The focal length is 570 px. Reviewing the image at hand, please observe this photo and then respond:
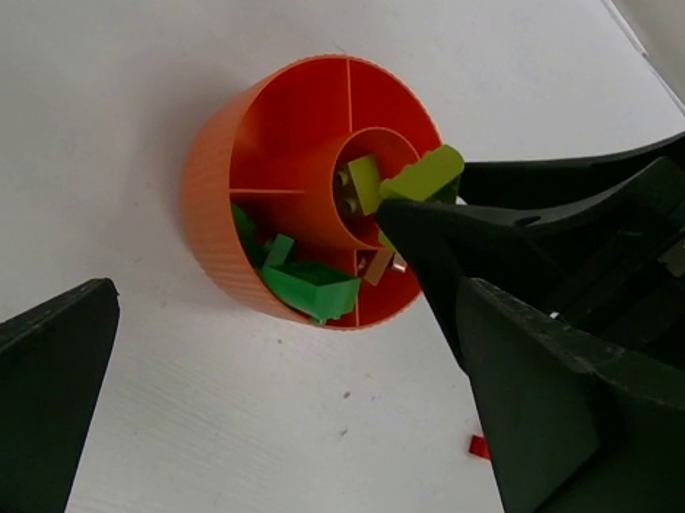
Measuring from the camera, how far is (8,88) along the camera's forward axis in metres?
0.294

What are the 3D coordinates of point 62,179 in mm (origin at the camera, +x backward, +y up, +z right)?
(-310, 44, -158)

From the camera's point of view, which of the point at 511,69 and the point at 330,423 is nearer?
the point at 330,423

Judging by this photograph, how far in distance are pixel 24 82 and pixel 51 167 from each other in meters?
0.048

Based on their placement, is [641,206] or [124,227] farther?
[124,227]

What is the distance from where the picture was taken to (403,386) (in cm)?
45.5

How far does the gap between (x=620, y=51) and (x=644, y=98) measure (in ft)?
0.217

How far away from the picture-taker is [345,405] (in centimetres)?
42.3

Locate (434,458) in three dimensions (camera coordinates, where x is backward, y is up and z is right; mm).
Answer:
(-473, -162, 73)

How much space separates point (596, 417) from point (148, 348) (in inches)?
11.80

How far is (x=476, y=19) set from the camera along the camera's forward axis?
1.650 feet

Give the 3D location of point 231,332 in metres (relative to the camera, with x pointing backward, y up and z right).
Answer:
(-0.371, -0.049, -0.073)

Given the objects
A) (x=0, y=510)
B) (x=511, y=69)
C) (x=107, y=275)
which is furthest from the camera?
(x=511, y=69)

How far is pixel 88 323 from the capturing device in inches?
5.14

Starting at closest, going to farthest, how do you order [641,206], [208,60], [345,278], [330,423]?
[641,206]
[345,278]
[208,60]
[330,423]

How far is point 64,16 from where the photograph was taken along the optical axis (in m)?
0.309

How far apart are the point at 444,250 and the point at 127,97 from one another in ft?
0.723

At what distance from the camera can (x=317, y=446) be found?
409 millimetres

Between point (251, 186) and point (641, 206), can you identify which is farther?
point (251, 186)

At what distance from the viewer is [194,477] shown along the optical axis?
1.171ft

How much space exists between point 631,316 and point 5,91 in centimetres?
31.2

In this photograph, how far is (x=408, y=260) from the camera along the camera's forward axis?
24.1 centimetres

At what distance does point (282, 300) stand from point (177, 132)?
13.9 centimetres
